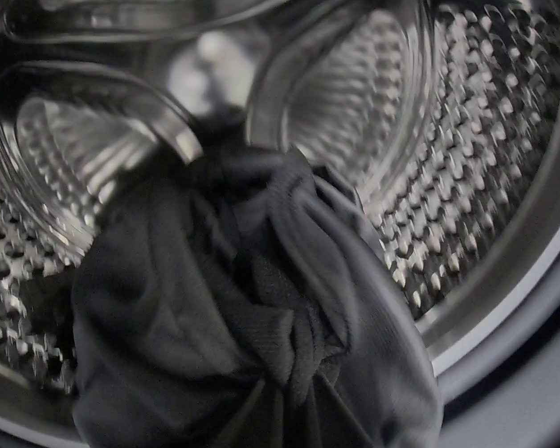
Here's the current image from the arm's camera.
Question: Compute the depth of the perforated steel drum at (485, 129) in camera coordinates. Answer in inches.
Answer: 7.0 in.

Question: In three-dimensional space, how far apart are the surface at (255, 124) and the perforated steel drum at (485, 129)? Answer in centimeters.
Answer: 23.1 cm.

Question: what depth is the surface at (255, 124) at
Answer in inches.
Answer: 8.1 in.

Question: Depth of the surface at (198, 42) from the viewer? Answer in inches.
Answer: 6.1 in.

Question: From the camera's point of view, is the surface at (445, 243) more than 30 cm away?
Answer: No.

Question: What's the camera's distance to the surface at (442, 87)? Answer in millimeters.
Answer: 221 mm.

